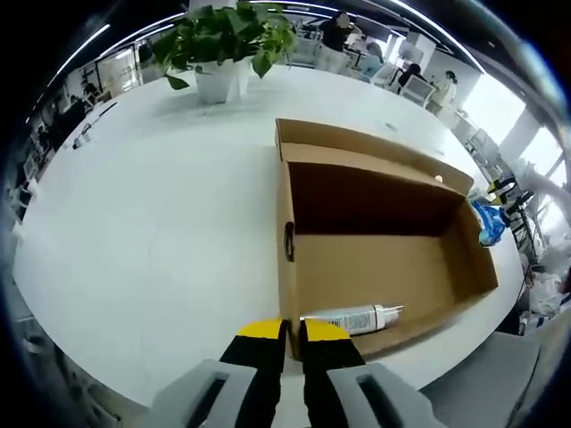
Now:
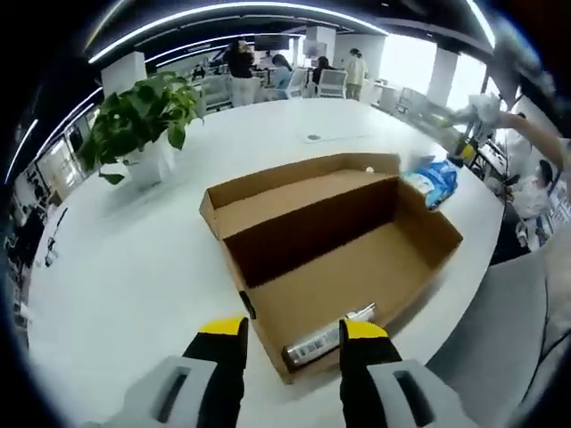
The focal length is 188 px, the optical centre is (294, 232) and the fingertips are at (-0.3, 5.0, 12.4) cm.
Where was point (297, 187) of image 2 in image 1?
[368, 159]
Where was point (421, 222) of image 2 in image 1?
[468, 251]
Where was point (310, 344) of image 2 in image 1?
[327, 321]
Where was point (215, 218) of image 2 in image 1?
[281, 144]
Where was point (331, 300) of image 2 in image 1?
[363, 283]
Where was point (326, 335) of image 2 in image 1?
[348, 319]
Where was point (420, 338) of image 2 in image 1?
[419, 364]
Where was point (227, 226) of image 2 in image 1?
[292, 154]
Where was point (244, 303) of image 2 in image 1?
[285, 238]
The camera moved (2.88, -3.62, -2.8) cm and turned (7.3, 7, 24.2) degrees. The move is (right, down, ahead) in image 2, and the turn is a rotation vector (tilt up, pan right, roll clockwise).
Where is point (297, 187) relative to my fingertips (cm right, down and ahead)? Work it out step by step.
Match in image 1: (368, 159)
Lens distortion: too large to triangulate
Depth: about 32.0 cm
Right of the camera: about 0.6 cm
Down from the camera: about -7.8 cm
From the fingertips = (right, down, depth) - fingertips = (0.6, -7.8, 32.0) - (-0.3, 5.0, 12.4) = (0.9, -12.8, 19.6) cm
Between the fingers? no
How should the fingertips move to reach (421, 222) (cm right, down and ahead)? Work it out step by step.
Match in image 1: (468, 251)
Lens distortion: too large to triangulate
Depth: about 26.2 cm
Right of the camera: about 21.3 cm
Down from the camera: about -1.7 cm
From the fingertips = (right, down, depth) - fingertips = (21.3, -1.7, 26.2) - (-0.3, 5.0, 12.4) = (21.6, -6.7, 13.8) cm
Between the fingers? no
